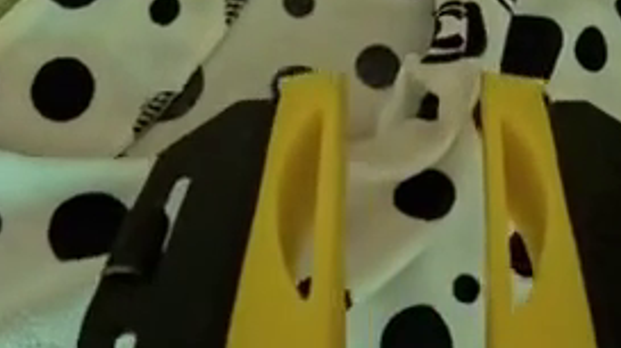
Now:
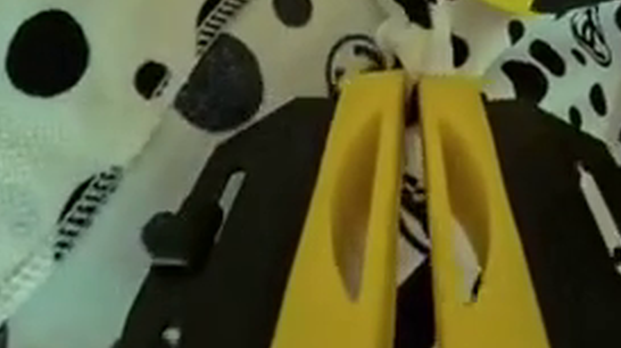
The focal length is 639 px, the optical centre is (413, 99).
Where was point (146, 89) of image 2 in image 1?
out of view
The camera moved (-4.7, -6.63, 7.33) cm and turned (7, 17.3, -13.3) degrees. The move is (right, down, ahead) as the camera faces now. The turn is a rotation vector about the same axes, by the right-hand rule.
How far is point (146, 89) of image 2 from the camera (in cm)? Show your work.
Same point in image 1: out of view, so can't triangulate
Depth: about 17.0 cm
